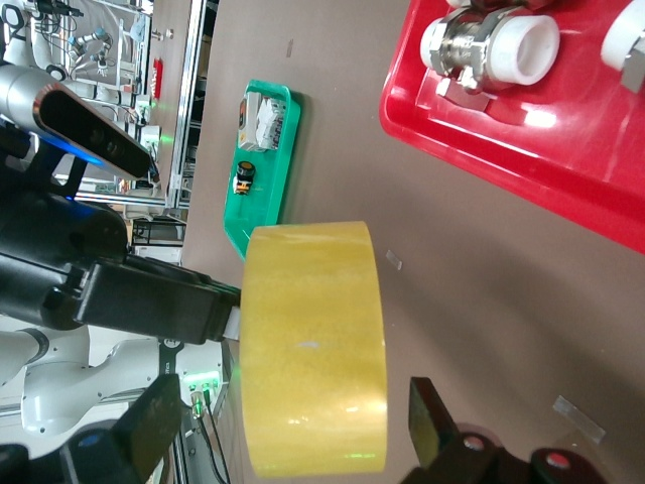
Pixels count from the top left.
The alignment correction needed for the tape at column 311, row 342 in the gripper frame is 0.6 centimetres right and 2.3 centimetres up.
